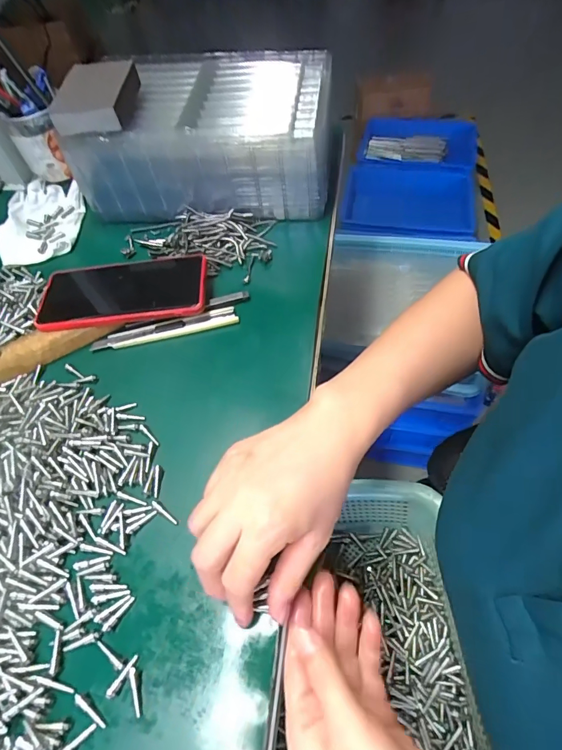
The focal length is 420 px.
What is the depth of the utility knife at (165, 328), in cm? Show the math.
Edges: (90, 348), (236, 315)
Actual size across the view ≈ 14.7 cm
Size in pixels = √((236 − 90)² + (348 − 315)²) = 150 px
Distance from the camera = focal length × actual size ÷ size in pixels = 420 × 14.7 ÷ 150 = 41.2 cm
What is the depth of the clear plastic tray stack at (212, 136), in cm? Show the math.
Edges: (60, 138), (329, 134)
Actual size across the view ≈ 32.1 cm
Size in pixels = √((329 − 60)² + (138 − 134)²) = 269 px
Distance from the camera = focal length × actual size ÷ size in pixels = 420 × 32.1 ÷ 269 = 50.1 cm
